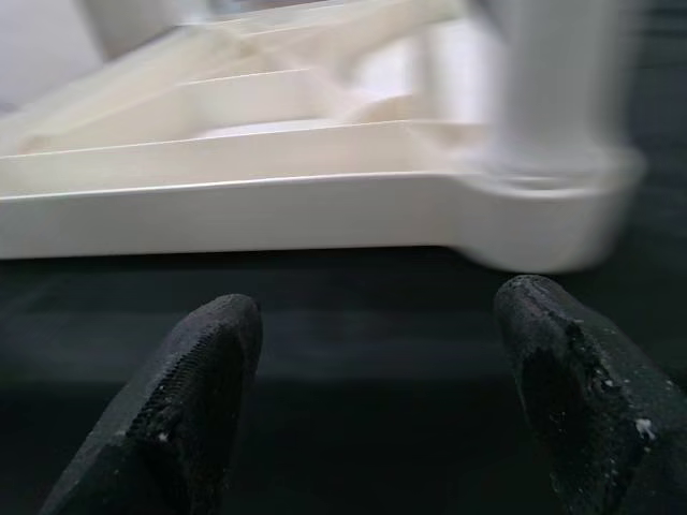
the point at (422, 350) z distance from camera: 14.8 cm.
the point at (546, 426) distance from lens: 7.9 cm.
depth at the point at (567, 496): 7.3 cm.
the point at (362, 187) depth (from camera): 16.8 cm.
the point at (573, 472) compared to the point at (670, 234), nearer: The point at (573, 472).
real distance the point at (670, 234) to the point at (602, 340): 12.8 cm.
